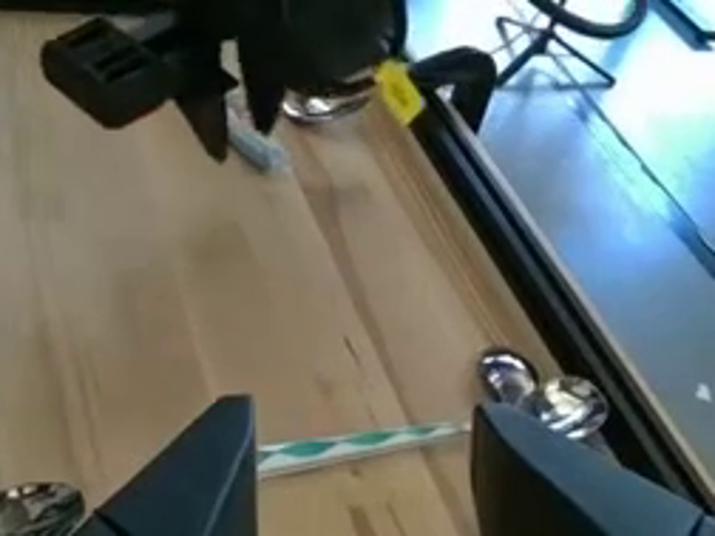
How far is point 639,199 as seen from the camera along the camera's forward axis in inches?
94.76

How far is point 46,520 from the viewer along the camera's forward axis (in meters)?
0.33

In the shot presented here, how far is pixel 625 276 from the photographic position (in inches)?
84.51

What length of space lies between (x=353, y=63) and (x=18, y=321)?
190 millimetres

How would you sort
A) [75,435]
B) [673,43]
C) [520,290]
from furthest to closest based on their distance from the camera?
1. [673,43]
2. [520,290]
3. [75,435]

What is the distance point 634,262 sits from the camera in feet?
7.20

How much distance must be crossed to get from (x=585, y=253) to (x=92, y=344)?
6.157ft

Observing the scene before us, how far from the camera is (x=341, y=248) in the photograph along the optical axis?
512 millimetres

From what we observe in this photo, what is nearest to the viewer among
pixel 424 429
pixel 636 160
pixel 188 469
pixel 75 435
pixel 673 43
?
pixel 188 469

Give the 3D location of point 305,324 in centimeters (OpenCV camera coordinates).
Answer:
(-2.7, 2.8, 46.1)

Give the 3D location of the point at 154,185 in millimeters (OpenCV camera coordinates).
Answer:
(-114, -46, 510)

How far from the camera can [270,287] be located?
0.47 metres

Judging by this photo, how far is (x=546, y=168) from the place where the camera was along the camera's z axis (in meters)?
2.42

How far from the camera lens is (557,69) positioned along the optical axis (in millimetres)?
2848

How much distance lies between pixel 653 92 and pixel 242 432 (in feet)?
9.83

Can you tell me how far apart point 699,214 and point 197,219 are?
2.16 m

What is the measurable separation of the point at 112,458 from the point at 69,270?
0.370 feet

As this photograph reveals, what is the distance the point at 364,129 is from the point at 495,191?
100 millimetres

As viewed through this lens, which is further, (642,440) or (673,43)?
(673,43)

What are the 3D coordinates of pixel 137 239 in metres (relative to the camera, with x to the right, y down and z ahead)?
(-0.115, -0.015, 0.475)

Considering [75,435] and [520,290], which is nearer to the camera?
[75,435]

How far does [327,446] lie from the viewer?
404mm

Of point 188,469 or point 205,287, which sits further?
point 205,287
